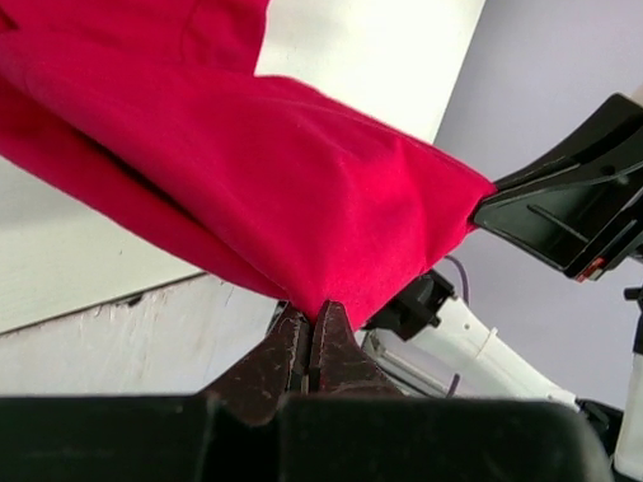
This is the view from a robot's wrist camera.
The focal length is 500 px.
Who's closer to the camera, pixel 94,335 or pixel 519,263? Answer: pixel 94,335
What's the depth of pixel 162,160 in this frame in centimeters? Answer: 16.6cm
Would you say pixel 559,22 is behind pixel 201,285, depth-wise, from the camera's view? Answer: yes
